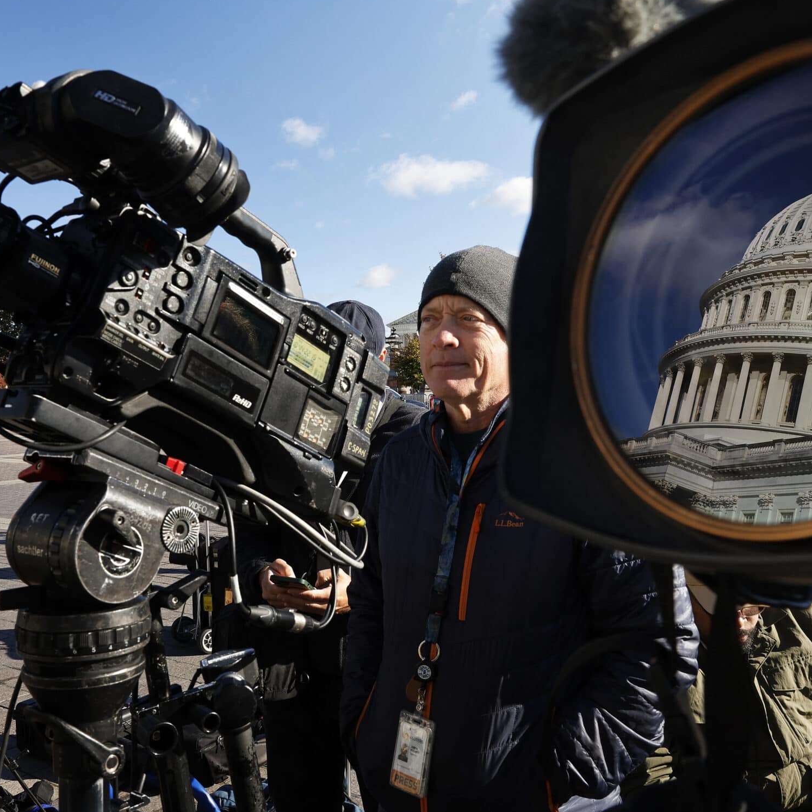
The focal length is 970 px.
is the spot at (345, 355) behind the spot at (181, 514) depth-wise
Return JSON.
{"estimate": true}
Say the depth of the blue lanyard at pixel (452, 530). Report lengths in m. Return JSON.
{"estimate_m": 1.54}
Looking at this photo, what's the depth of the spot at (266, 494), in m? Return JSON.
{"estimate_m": 1.73}
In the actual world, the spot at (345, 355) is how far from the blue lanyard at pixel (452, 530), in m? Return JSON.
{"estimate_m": 0.43}
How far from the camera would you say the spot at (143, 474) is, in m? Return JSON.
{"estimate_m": 1.52}
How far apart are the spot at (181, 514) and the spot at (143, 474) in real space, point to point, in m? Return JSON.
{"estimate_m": 0.09}
